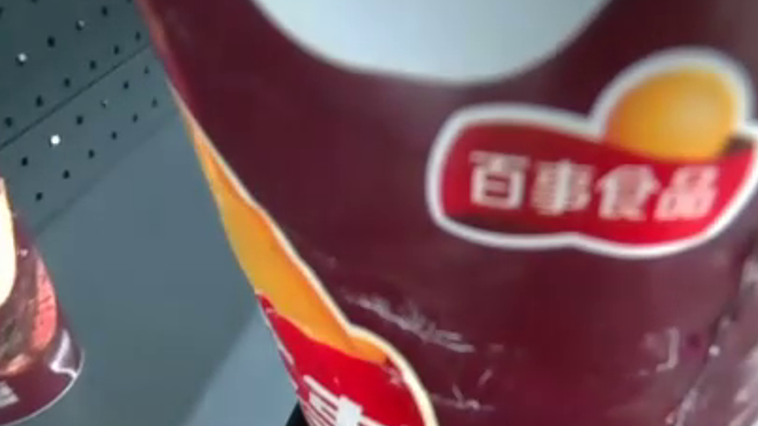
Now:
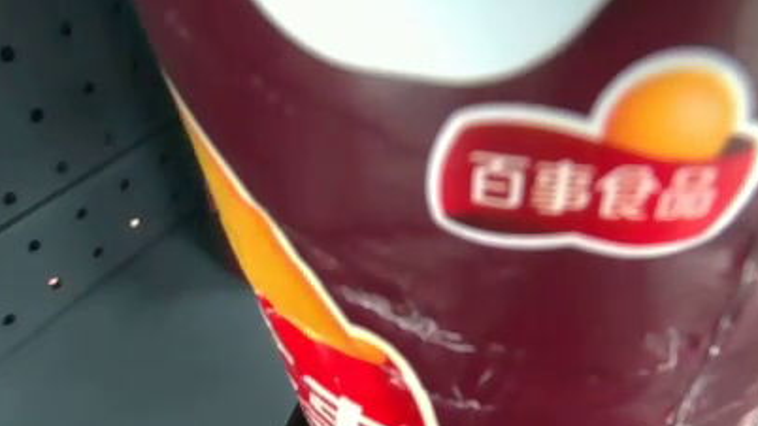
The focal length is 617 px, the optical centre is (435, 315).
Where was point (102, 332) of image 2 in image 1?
out of view
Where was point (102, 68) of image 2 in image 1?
out of view
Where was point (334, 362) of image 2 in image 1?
on the gripper
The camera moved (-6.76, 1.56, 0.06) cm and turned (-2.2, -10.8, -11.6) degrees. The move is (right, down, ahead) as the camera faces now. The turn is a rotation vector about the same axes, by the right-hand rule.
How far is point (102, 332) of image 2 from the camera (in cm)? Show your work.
Match in image 1: out of view, so can't triangulate
Depth by eye: about 28.3 cm
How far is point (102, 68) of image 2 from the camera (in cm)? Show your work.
Match in image 1: out of view, so can't triangulate
Depth by eye: about 25.5 cm
